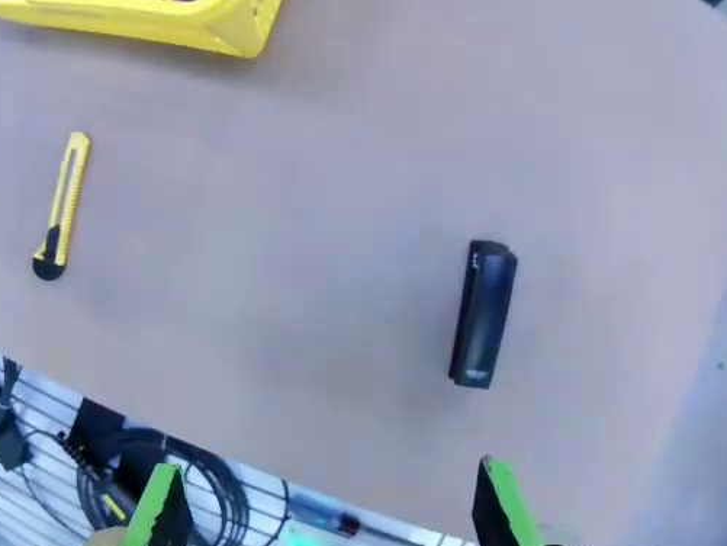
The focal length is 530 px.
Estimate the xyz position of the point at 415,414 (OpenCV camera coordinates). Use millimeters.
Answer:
(47, 123, 450)

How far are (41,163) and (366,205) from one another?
323 mm

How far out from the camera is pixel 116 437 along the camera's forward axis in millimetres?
592

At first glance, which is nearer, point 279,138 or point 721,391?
point 279,138

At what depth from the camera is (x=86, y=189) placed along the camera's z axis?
0.45m

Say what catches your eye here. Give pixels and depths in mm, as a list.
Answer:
- knife [63, 205]: 443 mm

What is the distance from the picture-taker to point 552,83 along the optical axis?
1.407ft

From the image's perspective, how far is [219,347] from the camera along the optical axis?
1.482 feet

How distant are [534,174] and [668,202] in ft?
0.45

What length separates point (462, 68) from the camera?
431 mm

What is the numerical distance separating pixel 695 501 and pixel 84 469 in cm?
171.7

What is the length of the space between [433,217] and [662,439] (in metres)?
0.31

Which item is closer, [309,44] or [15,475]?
[309,44]

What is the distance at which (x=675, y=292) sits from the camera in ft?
1.43

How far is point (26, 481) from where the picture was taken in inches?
24.16

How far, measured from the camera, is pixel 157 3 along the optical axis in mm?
241

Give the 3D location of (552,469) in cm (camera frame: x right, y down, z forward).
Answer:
(18.0, 18.0, 44.9)
